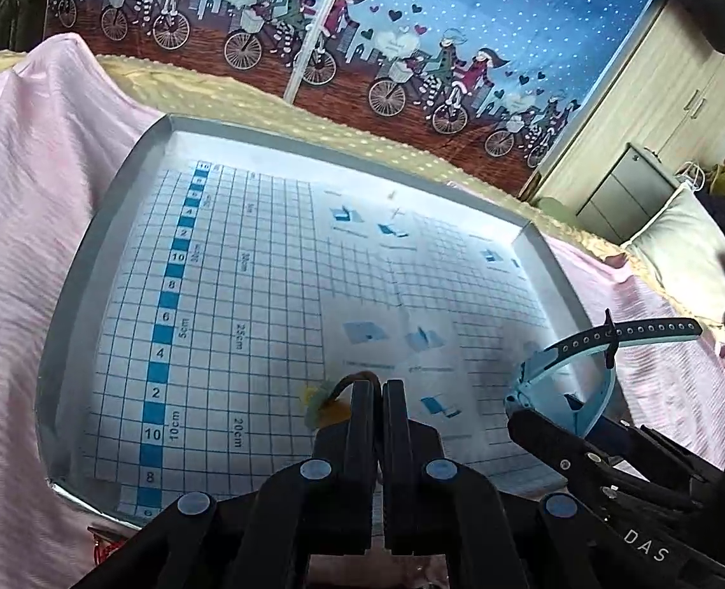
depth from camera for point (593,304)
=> About 37.3 centimetres.
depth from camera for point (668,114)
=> About 91.0 centimetres.
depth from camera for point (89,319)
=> About 14.5 centimetres.
